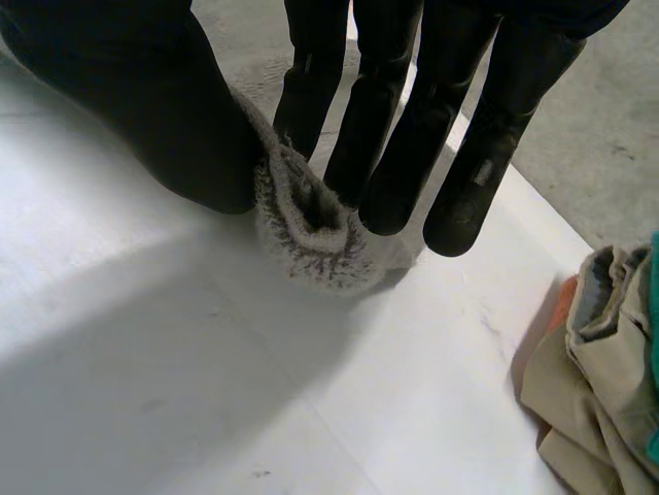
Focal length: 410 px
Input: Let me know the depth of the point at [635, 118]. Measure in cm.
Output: approximately 50.4 centimetres
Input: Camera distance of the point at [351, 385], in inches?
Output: approximately 7.3 inches
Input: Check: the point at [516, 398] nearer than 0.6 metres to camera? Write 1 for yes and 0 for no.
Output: 1
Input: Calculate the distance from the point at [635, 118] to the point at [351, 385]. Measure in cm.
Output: approximately 54.1 centimetres
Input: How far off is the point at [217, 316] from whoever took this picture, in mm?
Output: approximately 169 millimetres
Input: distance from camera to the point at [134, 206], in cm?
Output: approximately 17.8 centimetres
